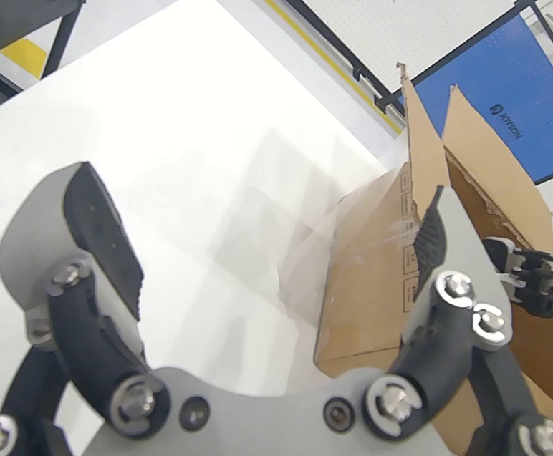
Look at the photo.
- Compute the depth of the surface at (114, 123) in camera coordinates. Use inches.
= 11.8
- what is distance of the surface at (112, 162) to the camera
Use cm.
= 28.7
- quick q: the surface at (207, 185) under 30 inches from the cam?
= yep
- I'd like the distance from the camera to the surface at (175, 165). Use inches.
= 13.1
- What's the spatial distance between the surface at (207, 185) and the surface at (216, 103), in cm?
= 12.1
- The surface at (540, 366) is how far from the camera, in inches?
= 19.7
